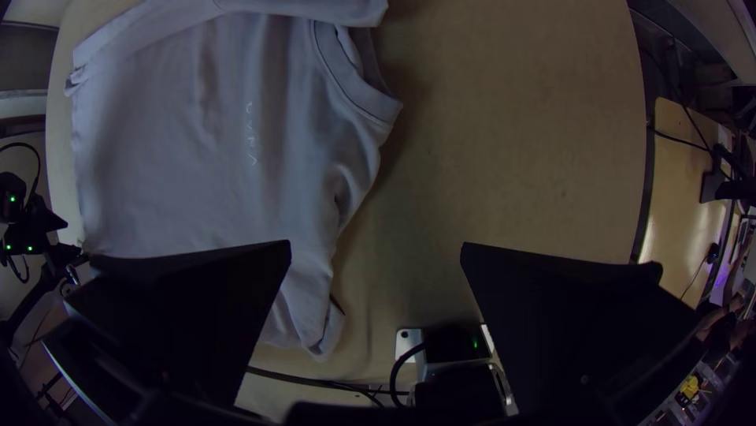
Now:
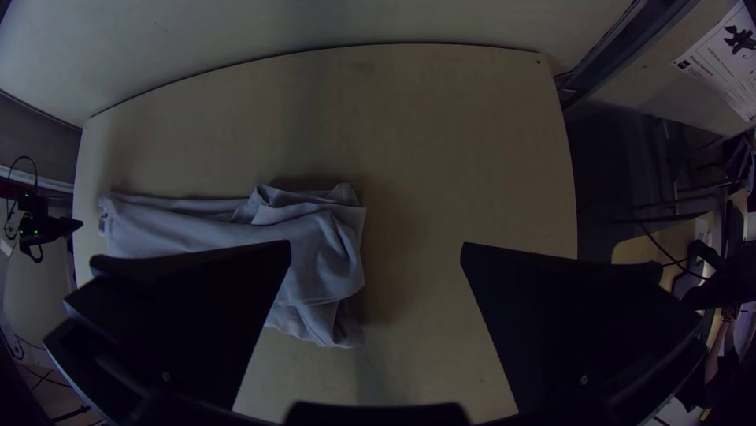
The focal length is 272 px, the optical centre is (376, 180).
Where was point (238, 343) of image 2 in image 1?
on the gripper
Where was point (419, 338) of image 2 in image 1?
[483, 99]
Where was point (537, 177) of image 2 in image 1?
out of view
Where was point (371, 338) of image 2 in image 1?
[411, 96]
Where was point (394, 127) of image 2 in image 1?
out of view
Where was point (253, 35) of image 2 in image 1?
out of view
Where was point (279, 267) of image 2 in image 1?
on the gripper
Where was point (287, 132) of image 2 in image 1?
out of view
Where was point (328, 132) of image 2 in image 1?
out of view
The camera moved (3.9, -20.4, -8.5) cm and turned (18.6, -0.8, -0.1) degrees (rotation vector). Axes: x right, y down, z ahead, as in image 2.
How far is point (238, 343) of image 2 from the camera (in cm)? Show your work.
Match in image 1: it moves with the camera, so can't triangulate
Depth ≈ 6.4 cm
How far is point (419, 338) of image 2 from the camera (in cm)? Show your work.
Match in image 1: (483, 99)
Lens distortion: too large to triangulate
Depth ≈ 30.9 cm
